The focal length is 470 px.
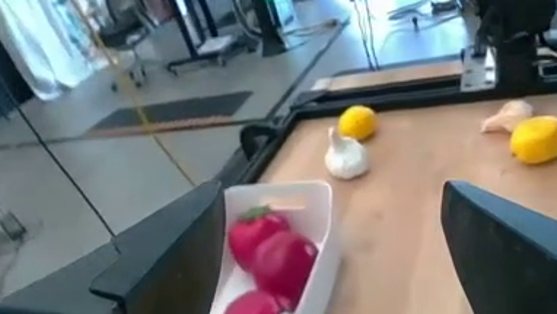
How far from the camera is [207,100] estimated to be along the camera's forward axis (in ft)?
13.105

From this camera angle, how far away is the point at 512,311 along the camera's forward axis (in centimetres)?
8.3

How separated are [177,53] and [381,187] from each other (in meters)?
4.825

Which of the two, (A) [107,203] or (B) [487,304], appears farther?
(A) [107,203]

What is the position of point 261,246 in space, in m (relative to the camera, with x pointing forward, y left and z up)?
(0.462, 0.016, -0.085)

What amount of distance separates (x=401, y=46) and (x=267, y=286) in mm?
3491

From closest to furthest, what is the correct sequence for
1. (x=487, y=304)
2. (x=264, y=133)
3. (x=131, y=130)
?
1. (x=487, y=304)
2. (x=264, y=133)
3. (x=131, y=130)

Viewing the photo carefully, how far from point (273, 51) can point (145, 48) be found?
165.2 cm

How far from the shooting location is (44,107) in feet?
17.981

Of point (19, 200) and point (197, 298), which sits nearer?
point (197, 298)

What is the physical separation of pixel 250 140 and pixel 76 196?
105.39 inches

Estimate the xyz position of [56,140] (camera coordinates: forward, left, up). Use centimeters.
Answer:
(428.1, 198.3, 14.9)

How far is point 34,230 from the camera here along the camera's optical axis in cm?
292.3

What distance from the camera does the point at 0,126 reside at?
524.5 centimetres

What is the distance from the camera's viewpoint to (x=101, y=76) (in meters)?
5.894

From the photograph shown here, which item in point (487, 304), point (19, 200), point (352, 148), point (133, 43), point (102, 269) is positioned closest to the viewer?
point (102, 269)

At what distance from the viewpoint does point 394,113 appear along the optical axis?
2.501 feet

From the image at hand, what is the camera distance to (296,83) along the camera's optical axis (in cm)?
366.3

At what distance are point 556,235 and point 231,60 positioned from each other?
4852 millimetres

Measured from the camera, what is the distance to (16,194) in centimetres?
344.8

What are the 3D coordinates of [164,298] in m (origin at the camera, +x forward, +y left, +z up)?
(0.073, 0.017, -0.021)

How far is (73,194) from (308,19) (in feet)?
9.956

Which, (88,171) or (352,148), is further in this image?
(88,171)
